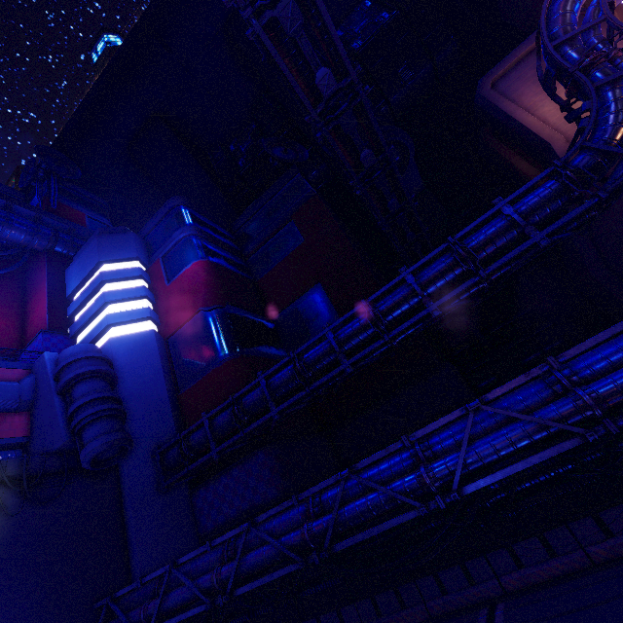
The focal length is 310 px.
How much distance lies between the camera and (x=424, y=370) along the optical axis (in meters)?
23.2

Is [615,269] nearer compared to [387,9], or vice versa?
[615,269]

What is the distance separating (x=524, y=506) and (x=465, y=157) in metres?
48.0

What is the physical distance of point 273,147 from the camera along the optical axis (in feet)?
123

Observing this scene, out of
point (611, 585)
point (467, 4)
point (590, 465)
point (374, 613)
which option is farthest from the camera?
point (467, 4)

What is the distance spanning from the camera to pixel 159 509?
1991cm

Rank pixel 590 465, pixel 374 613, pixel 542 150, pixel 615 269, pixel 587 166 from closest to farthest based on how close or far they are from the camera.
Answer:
pixel 590 465
pixel 374 613
pixel 587 166
pixel 615 269
pixel 542 150

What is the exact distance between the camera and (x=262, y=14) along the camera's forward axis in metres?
10.5

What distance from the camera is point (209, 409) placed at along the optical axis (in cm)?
2266

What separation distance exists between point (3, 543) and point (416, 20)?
68.3 meters

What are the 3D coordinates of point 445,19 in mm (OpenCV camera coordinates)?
(19242, -41912, 44781)

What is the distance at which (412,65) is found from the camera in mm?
47094

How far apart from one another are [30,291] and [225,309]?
78.3 ft

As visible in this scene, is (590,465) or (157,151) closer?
(590,465)

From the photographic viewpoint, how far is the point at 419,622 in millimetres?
10242

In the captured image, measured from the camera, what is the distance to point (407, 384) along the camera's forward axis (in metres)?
22.8

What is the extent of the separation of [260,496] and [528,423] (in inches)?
591

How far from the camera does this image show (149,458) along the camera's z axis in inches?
842

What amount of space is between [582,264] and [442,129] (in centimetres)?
4004

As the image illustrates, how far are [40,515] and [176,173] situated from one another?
52.0 m

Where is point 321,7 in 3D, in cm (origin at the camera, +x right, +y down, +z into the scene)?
(36, -1070, 1095)

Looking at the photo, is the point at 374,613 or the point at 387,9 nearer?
the point at 374,613

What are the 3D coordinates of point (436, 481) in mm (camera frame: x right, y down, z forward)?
(3918, 5321, 9758)
